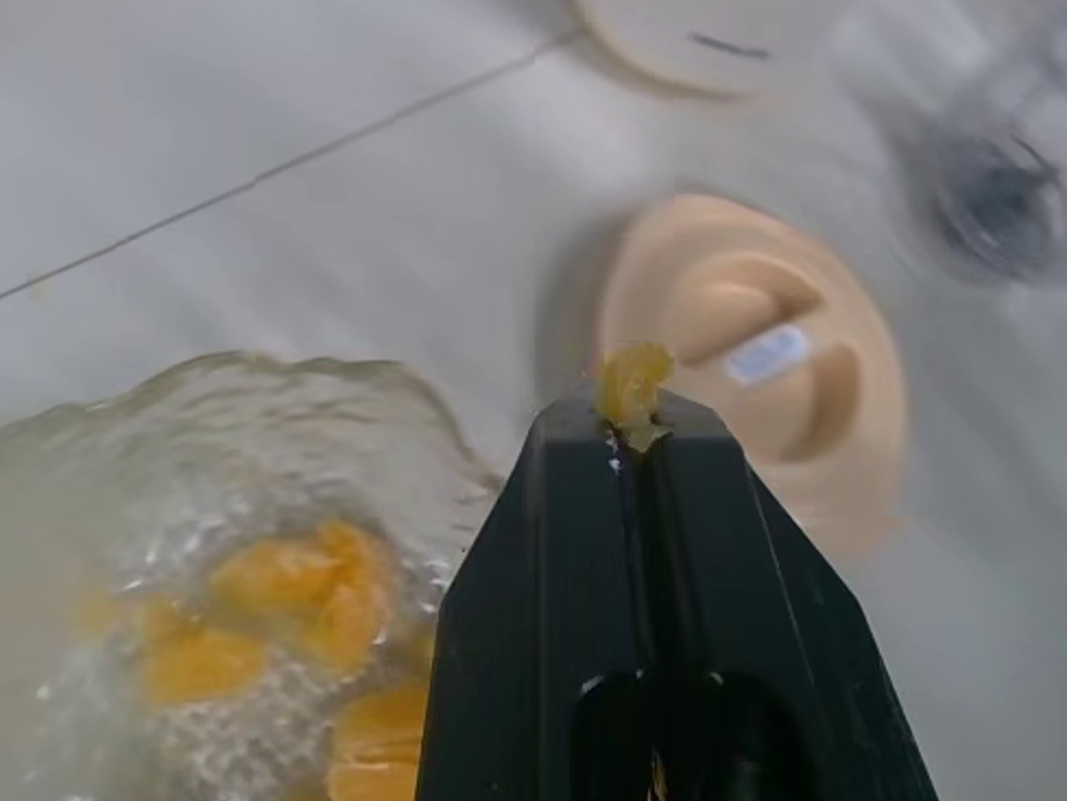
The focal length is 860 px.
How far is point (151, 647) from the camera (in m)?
0.21
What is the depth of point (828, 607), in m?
0.06
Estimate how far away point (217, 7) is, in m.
0.31
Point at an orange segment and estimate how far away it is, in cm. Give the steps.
Pixel: (201, 664)
Opposite edges: (140, 674), (265, 654)
Apparent span = sqrt((265 - 140)**2 + (674 - 654)**2) = 127 px
Actual span ~ 3.0 cm
Depth = focal length * actual span / apparent span = 860 * 3.0 / 127 = 20.3 cm
